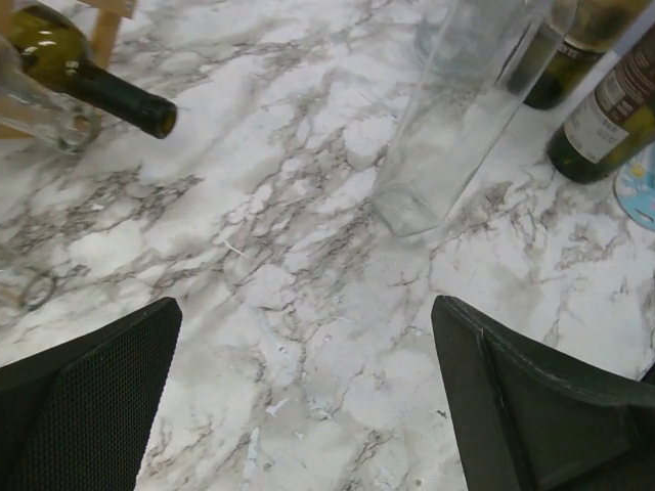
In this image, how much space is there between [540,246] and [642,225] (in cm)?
12.6

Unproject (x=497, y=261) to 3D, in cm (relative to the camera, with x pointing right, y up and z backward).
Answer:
(15.9, -1.5, -41.3)

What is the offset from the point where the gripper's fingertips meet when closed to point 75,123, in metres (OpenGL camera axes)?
(-0.132, 0.088, -0.095)

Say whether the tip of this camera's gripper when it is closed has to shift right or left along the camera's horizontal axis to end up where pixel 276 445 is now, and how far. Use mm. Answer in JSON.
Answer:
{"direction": "left", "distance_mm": 29}

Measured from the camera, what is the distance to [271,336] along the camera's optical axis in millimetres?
349

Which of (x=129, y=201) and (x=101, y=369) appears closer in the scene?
(x=101, y=369)

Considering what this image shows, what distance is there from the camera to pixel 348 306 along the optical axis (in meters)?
0.370

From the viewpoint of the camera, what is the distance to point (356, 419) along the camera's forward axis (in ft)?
1.087

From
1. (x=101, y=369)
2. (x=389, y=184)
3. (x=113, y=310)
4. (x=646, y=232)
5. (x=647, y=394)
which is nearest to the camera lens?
(x=647, y=394)

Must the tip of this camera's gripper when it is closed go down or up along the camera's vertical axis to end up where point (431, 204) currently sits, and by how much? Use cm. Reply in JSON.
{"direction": "up", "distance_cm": 5.8}

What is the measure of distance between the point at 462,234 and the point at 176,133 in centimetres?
28.7

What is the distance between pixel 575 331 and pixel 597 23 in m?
0.286

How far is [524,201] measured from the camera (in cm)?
45.0

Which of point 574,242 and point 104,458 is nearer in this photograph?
point 104,458

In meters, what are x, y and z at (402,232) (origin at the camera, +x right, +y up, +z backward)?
(0.069, 0.012, -0.410)

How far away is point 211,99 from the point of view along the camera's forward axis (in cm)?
44.3

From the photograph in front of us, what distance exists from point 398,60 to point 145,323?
0.475 metres

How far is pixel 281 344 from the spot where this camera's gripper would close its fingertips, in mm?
208

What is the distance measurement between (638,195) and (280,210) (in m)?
0.387

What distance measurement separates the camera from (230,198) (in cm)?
39.7

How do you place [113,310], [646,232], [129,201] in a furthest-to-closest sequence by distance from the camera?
1. [646,232]
2. [129,201]
3. [113,310]

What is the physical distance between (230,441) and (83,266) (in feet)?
0.587

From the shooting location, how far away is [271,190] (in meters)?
0.407

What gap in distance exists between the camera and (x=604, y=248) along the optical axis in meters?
0.440

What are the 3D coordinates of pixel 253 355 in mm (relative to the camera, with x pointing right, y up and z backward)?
(-57, -85, -340)

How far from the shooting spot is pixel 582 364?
0.089 meters

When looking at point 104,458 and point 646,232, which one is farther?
point 646,232
